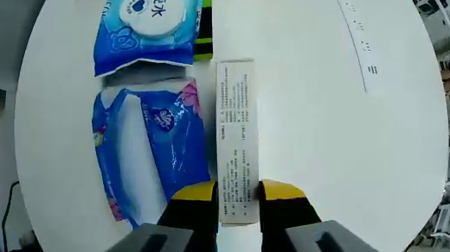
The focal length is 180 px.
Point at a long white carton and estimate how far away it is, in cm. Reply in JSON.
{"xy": [237, 122], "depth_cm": 12.3}
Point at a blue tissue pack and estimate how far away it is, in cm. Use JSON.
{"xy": [147, 144], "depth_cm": 10.9}
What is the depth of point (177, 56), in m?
0.143
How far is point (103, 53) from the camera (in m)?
0.130
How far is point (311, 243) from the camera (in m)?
0.045
